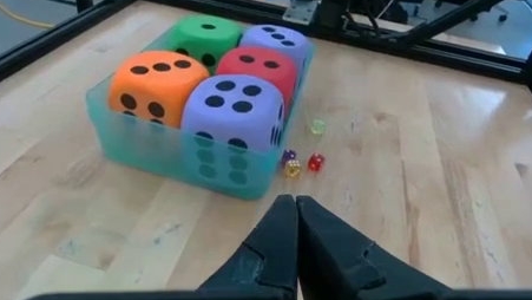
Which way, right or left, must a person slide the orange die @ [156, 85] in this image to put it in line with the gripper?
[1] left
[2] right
2
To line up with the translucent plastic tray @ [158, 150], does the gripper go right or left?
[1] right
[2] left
2
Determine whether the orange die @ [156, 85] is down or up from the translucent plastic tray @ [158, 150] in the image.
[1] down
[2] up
2
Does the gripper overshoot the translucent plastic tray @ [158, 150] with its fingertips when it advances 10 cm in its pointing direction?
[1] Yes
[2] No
2
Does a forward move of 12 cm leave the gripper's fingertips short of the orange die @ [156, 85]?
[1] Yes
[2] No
1
